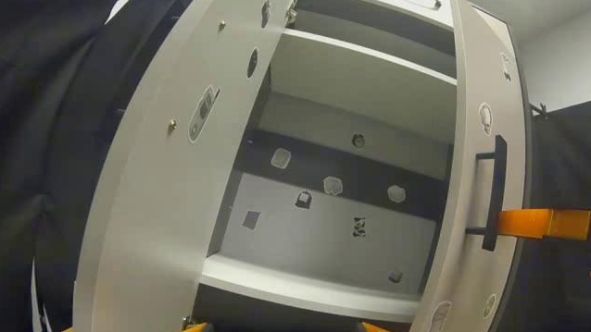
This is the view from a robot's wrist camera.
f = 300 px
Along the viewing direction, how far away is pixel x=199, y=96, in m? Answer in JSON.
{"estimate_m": 0.210}

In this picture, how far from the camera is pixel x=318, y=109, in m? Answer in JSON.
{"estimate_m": 0.700}

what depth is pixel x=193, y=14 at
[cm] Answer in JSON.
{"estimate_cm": 16.3}

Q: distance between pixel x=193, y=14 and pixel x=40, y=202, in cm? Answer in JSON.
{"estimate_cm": 83.1}

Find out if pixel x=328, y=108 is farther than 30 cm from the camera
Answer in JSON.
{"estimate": true}

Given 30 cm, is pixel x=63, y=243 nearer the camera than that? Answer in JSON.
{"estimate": false}

